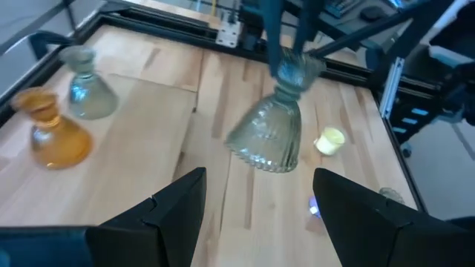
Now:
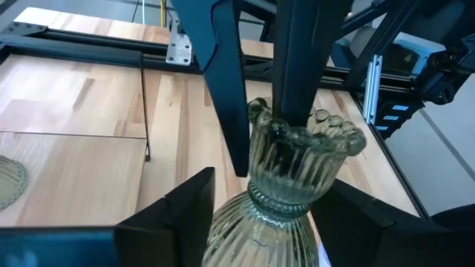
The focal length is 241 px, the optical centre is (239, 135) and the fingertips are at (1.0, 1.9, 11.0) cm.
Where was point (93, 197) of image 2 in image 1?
[157, 124]
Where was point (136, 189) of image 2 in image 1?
[186, 125]
